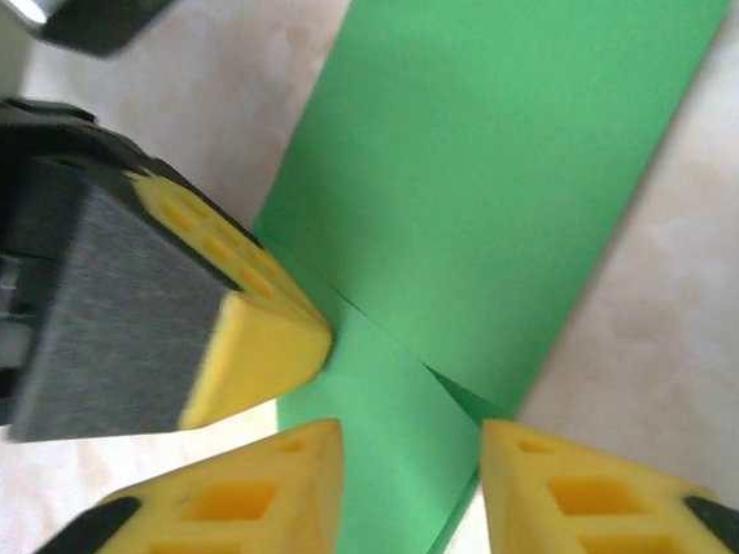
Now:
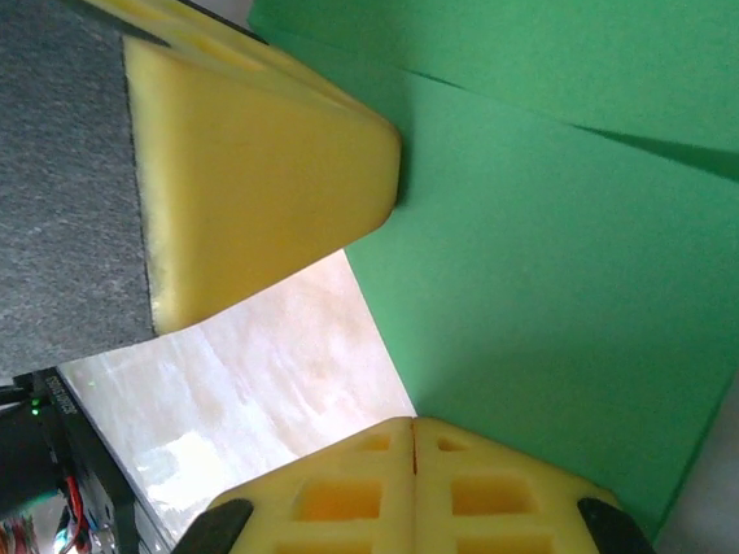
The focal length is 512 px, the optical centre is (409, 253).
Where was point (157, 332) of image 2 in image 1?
[180, 427]
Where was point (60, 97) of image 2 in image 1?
[188, 305]
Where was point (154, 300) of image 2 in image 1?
[187, 410]
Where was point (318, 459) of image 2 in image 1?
on the gripper
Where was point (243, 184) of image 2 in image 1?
[255, 357]
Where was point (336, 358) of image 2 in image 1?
hidden
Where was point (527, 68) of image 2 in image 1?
[408, 326]
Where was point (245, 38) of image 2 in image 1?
[254, 247]
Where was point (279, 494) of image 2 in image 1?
on the gripper
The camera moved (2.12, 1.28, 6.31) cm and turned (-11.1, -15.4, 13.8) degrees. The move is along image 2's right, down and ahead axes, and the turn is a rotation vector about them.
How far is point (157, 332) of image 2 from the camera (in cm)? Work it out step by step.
Match in image 1: (180, 427)
Lens distortion: small
With the camera's turn undone = (180, 427) rotated by (11.1, 15.4, -13.8) degrees = (367, 342)
Shift in x = 367 - 157 = 210 px
Pixels from centre = 367 - 409 = -42 px
Depth = (focal length * move right - pixels from centre * move ahead) / shift = (512 * 2.12 - (-42) * 6.31) / 210 = (1085.44 - (-265.02)) / 210 = 1350.46 / 210 = 6.4 cm
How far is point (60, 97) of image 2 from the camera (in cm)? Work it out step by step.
Match in image 1: (188, 305)
Lens distortion: small
With the camera's turn undone = (188, 305) rotated by (11.1, 15.4, -13.8) degrees = (343, 237)
Shift in x = 343 - 60 = 283 px
Pixels from centre = 343 - 409 = -66 px
Depth = (focal length * move right - pixels from centre * move ahead) / shift = (512 * 2.12 - (-66) * 6.31) / 283 = (1085.44 - (-416.46)) / 283 = 1501.9 / 283 = 5.3 cm
